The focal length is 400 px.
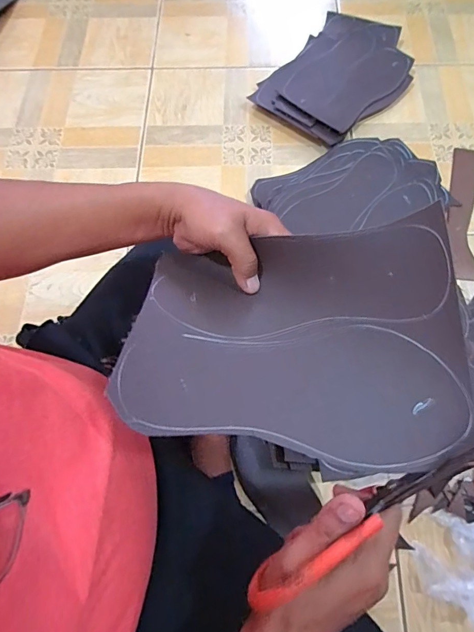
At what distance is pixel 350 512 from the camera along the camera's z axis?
0.881 feet

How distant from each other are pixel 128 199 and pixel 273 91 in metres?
0.515

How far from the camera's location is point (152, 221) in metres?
0.367

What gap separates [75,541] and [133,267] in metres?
0.319

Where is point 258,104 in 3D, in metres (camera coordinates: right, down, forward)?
(0.043, -0.416, 0.731)

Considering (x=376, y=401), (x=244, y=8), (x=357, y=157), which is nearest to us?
(x=376, y=401)

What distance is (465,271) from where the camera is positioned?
0.615m

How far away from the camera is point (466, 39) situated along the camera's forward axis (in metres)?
0.730

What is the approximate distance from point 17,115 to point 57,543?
2.661 ft

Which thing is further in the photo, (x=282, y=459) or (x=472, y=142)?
(x=472, y=142)

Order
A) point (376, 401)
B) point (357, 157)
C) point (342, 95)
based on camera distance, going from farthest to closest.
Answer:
point (342, 95) > point (357, 157) > point (376, 401)

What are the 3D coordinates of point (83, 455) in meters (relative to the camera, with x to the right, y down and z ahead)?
(-0.108, 0.096, 0.326)

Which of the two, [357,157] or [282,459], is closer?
[282,459]

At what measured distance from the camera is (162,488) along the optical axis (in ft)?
1.404

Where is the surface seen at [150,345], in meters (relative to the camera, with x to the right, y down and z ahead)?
(-0.062, 0.019, 0.319)

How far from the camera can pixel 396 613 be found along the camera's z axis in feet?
1.715

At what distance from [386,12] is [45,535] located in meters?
1.040

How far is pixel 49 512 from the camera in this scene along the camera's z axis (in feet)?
0.938

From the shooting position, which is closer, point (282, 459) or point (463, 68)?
point (282, 459)

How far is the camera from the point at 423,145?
690 millimetres

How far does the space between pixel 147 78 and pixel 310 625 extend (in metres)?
0.891

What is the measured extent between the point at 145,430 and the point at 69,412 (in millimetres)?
78

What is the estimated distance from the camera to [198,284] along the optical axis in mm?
362
